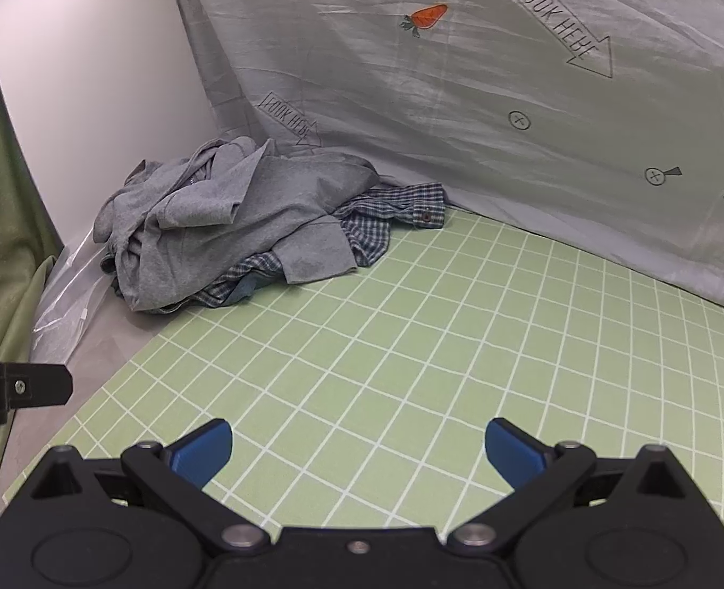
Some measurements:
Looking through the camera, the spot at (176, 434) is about 31cm away.
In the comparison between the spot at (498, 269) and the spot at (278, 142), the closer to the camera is the spot at (498, 269).
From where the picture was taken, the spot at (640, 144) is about 36cm away.
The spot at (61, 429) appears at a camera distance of 32cm.
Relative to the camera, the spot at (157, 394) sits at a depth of 35cm.
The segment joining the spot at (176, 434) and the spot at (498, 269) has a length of 40cm.
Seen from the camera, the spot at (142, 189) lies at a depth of 45cm.
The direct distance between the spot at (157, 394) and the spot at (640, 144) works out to 61cm.
